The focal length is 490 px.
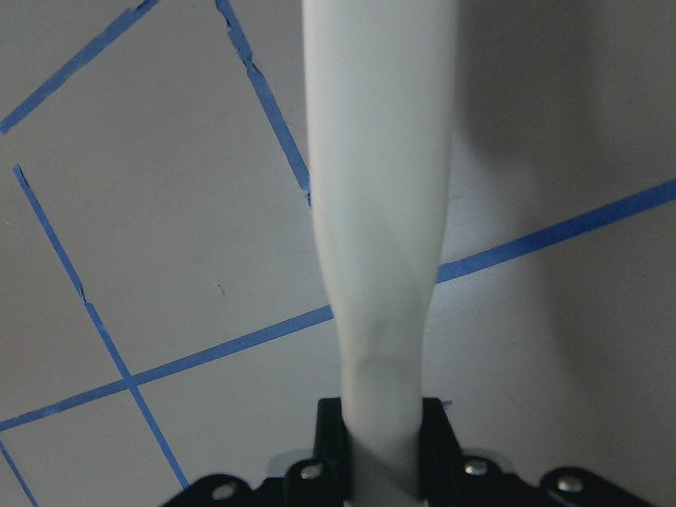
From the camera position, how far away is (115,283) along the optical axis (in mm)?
404

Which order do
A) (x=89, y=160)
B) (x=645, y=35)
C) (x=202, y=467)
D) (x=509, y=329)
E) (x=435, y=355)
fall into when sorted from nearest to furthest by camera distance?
(x=645, y=35), (x=509, y=329), (x=435, y=355), (x=89, y=160), (x=202, y=467)

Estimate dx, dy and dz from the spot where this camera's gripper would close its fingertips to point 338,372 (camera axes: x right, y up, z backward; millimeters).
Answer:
(-14, -25, -187)

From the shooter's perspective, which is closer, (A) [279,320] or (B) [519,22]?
(B) [519,22]

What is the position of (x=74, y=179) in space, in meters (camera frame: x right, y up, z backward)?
(-0.212, 0.061, -0.390)

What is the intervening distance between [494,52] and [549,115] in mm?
44

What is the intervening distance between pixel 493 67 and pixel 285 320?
0.692ft

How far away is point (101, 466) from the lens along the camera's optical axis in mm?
481

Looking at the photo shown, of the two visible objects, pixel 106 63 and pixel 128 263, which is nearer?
pixel 106 63

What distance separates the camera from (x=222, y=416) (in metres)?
0.401

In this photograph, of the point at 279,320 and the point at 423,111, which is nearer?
the point at 423,111

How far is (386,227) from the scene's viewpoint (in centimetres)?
13.2

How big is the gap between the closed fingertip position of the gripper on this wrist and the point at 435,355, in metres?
0.163

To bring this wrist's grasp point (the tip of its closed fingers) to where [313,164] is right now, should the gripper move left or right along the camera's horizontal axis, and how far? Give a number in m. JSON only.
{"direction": "left", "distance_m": 0.020}

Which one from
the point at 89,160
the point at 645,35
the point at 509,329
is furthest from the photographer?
the point at 89,160

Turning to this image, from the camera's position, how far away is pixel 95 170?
1.244 feet

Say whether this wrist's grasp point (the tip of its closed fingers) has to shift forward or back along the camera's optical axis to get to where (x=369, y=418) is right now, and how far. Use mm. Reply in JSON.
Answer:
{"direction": "back", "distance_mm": 23}

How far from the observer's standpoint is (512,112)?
0.856 ft

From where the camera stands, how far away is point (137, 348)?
1.362 feet

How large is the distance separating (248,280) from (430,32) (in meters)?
0.258

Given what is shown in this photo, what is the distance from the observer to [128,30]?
33.4 centimetres

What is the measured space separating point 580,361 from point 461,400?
77mm

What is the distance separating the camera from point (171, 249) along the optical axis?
0.373m

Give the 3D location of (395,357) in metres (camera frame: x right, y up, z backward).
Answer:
(0.015, -0.029, -0.138)

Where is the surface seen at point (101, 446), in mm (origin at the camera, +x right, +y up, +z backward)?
(-230, -184, -472)

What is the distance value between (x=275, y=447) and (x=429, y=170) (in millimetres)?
319

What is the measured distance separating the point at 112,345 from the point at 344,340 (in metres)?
0.351
